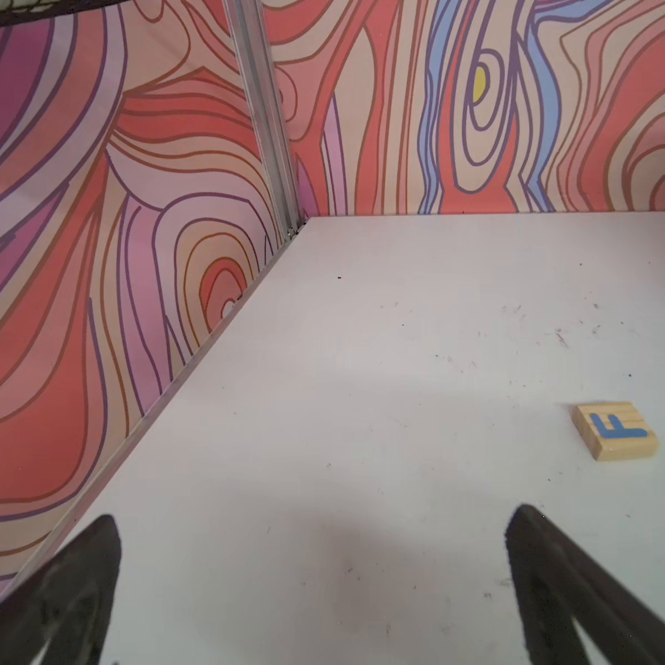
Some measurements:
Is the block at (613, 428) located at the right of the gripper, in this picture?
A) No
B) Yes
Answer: B) Yes
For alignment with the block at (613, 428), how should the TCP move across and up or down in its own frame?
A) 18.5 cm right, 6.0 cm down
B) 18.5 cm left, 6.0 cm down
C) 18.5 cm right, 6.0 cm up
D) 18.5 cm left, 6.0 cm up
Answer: A) 18.5 cm right, 6.0 cm down
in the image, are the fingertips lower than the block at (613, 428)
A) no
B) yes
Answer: B) yes
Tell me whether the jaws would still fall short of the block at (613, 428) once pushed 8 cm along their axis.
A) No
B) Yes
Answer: B) Yes
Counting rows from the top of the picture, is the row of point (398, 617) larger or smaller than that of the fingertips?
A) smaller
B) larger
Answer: B) larger
